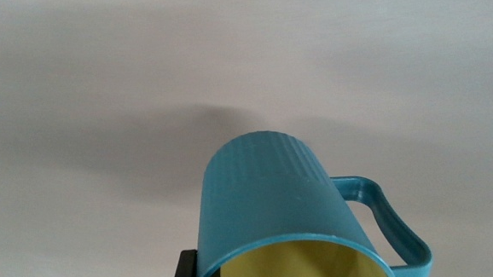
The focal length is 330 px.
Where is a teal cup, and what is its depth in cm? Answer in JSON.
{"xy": [281, 232], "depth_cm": 12.0}
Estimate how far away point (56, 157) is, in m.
0.293
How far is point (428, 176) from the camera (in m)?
0.293
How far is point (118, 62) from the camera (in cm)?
26.1
